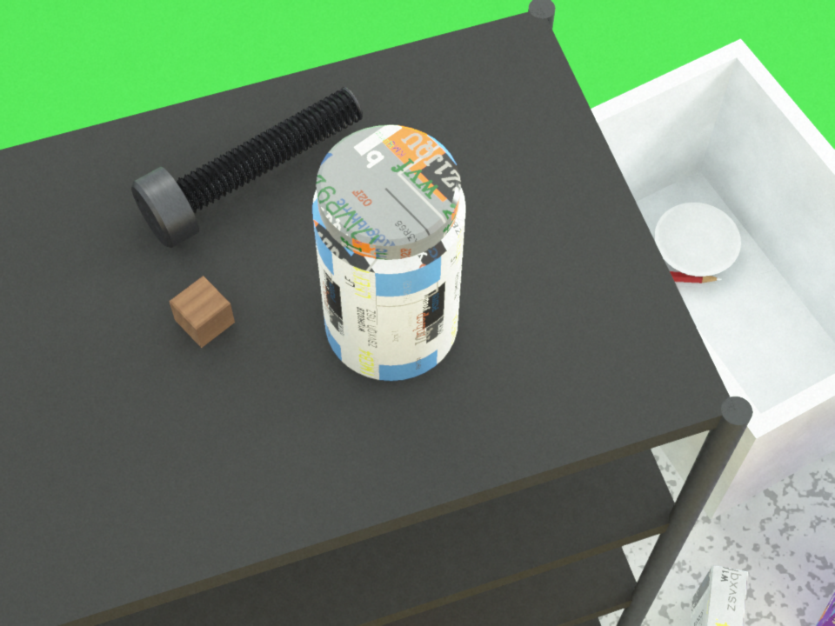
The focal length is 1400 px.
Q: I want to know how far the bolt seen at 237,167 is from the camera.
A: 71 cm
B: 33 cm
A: A
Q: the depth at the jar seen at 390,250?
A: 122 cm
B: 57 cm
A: B
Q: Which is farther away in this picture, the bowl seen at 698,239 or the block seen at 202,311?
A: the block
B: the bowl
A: B
